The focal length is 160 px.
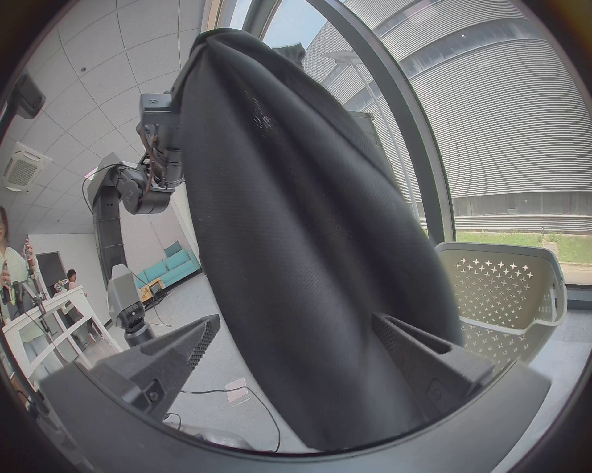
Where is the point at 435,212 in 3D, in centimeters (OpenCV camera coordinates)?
(49.9, -8.3, 45.6)

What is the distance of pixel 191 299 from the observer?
6.654 ft

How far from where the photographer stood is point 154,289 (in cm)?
275.2

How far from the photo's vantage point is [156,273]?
3.33 metres

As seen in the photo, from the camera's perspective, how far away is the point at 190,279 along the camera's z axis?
3.49 metres

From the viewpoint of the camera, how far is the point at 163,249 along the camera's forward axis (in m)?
3.67

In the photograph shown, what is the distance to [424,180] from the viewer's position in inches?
17.57

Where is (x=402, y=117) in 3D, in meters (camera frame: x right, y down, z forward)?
(0.363, -0.400, 0.401)

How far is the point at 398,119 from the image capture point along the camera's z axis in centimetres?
41.3

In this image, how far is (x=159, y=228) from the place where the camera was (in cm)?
360.7

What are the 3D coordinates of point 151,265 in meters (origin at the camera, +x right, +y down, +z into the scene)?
(-4.018, 0.840, 3.480)

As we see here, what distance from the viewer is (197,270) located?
373.0cm
